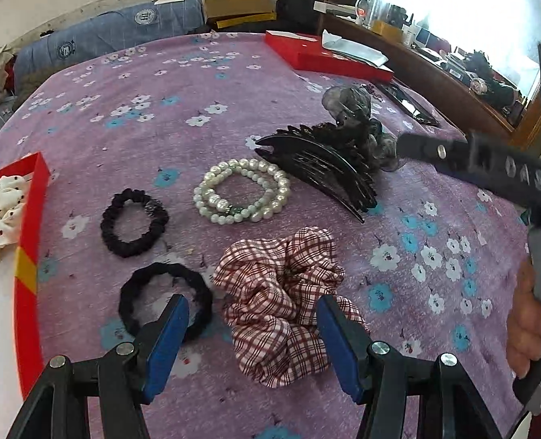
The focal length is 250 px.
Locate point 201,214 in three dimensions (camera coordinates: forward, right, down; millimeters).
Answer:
(175, -50, -4)

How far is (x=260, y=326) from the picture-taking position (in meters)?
0.114

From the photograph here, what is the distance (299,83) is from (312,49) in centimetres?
14.8

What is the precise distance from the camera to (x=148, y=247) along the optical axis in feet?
0.503

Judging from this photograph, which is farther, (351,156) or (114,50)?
(114,50)

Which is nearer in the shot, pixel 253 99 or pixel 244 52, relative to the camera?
pixel 253 99

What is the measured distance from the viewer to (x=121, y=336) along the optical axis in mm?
116

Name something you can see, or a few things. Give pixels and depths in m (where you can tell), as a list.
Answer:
- red box (28, 247)
- purple flowered blanket (158, 139): 0.228 m
- black hair tie (165, 299)
- red plaid scrunchie (279, 299): 0.120 m

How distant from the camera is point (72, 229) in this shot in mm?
152

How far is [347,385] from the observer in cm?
6.8

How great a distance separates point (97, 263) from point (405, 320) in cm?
22.2

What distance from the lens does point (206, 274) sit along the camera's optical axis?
0.151 m

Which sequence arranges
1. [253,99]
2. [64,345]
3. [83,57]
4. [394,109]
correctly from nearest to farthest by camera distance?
[64,345]
[253,99]
[394,109]
[83,57]

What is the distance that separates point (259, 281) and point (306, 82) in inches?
13.95

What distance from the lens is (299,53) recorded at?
0.378 m

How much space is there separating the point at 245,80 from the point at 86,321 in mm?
366

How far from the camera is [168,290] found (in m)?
0.140

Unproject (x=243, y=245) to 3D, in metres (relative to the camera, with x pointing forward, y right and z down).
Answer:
(0.139, -0.015, 0.014)
